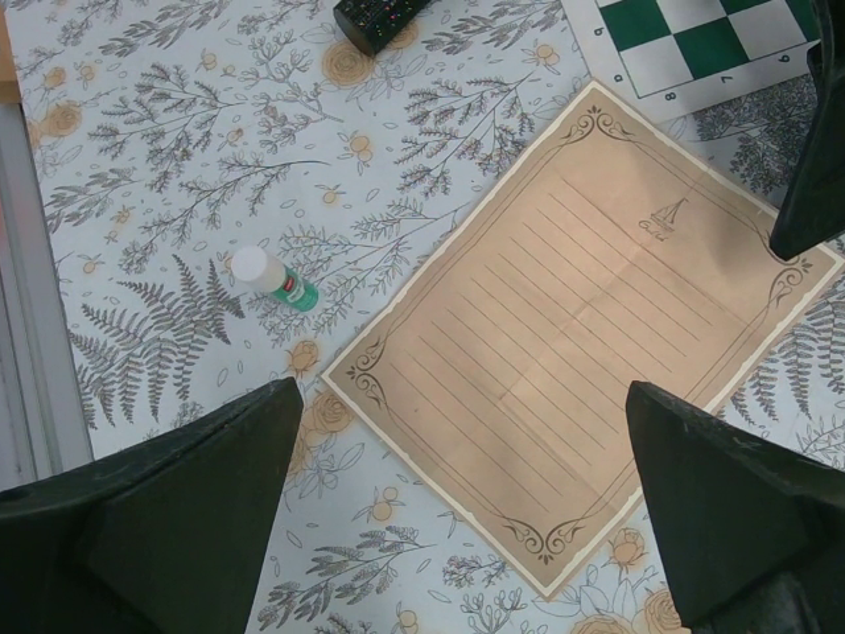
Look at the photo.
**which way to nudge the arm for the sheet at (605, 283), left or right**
To bring the tool in line with the sheet at (605, 283), nudge it right.

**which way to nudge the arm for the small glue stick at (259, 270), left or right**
To bring the tool in line with the small glue stick at (259, 270), nudge it left.

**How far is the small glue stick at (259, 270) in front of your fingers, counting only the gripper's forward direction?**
The approach depth from the fingertips to the small glue stick at (259, 270) is about 4.8 in.

